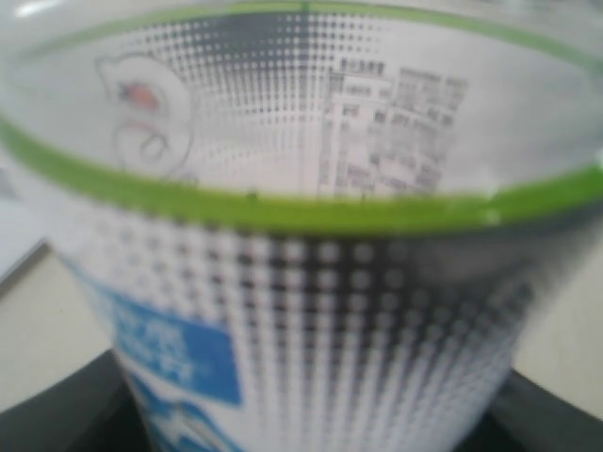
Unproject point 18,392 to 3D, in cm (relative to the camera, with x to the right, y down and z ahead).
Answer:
(-10.6, 7.1, 17.6)

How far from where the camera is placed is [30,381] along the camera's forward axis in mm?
180

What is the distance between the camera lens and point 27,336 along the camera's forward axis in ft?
0.65

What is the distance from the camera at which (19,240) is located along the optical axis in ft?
0.81

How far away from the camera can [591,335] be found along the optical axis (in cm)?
18.8

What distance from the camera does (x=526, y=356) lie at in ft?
0.59

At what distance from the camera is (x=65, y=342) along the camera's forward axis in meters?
0.19

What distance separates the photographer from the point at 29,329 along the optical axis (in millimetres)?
201

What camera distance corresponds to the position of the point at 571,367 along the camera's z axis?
0.18 m

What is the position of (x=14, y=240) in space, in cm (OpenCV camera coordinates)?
(-15.0, 1.9, 24.7)

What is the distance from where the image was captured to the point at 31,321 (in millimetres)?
204

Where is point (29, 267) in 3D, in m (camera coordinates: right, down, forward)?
(-0.132, 0.031, 0.230)
